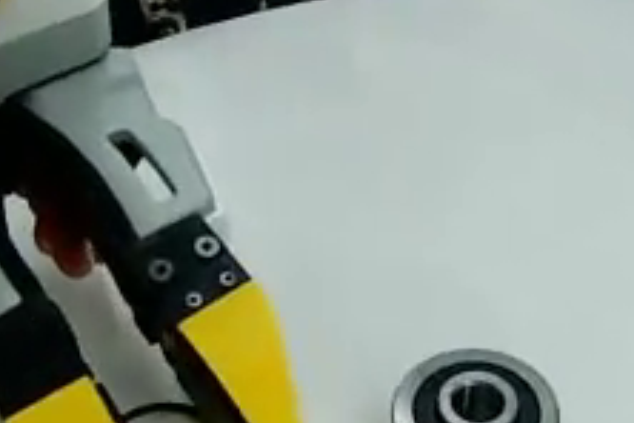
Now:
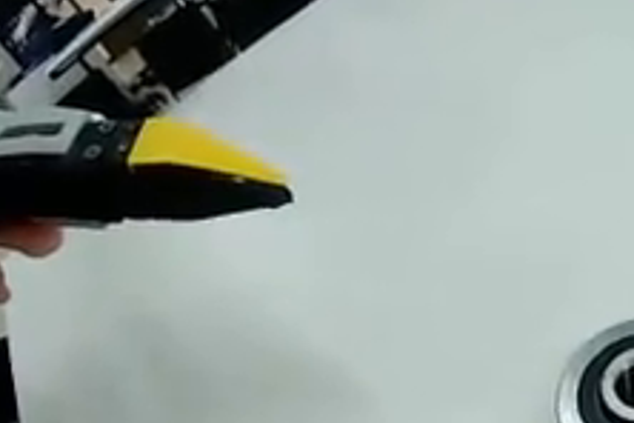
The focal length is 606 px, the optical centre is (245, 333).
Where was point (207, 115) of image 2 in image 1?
[208, 55]
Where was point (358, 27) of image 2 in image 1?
[378, 30]
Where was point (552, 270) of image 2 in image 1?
[444, 291]
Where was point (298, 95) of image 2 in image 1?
[295, 66]
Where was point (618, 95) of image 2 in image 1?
[575, 177]
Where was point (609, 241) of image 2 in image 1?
[506, 288]
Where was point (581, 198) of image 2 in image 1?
[498, 245]
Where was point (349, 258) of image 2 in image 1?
[273, 216]
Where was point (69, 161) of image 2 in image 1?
moved
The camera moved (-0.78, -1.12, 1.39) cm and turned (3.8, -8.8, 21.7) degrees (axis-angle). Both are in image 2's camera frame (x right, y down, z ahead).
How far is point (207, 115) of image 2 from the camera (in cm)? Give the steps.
Match in image 1: (208, 55)
Lens distortion: too large to triangulate
Depth by eye: about 48.0 cm
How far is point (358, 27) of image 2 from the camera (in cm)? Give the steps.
Match in image 1: (378, 30)
Lens distortion: too large to triangulate
Depth by eye: about 43.5 cm
